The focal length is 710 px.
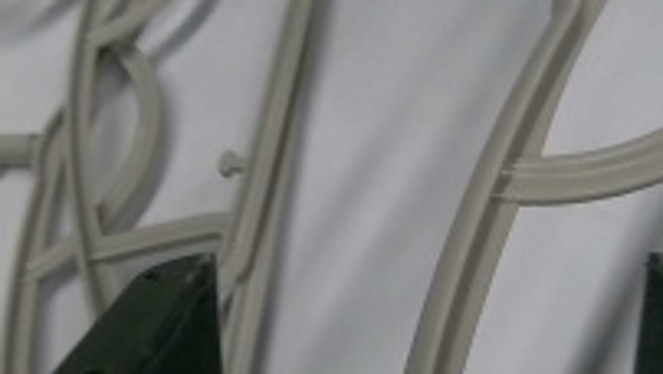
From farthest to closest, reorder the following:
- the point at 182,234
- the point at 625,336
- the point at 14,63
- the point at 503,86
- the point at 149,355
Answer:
1. the point at 14,63
2. the point at 503,86
3. the point at 182,234
4. the point at 625,336
5. the point at 149,355

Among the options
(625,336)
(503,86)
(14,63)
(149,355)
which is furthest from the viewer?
(14,63)

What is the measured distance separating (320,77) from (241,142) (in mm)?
45

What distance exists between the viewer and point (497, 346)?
228 mm

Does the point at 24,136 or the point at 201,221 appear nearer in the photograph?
the point at 201,221

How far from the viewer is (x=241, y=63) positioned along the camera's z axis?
318mm

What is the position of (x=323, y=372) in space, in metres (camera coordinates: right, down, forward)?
(-0.003, 0.062, 0.232)

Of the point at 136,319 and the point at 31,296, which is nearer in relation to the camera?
the point at 136,319

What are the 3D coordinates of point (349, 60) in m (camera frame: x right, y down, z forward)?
(0.008, -0.053, 0.309)

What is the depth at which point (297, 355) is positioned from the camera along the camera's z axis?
23.7cm

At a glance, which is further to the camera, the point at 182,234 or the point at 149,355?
the point at 182,234

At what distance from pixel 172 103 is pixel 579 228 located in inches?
6.87

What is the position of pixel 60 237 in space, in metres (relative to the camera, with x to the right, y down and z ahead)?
(-0.105, 0.020, 0.279)

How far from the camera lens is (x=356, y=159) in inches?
11.00

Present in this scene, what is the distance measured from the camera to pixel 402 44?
0.31 metres

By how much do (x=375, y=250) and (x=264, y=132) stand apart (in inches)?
2.43

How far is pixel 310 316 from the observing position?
0.802 ft

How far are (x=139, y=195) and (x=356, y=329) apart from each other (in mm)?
106

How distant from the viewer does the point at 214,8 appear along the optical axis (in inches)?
13.42

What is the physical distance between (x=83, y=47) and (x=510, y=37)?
17.8cm

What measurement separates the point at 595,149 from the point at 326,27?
129 mm

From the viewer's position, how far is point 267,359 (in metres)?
0.24

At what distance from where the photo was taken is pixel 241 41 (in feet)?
1.07
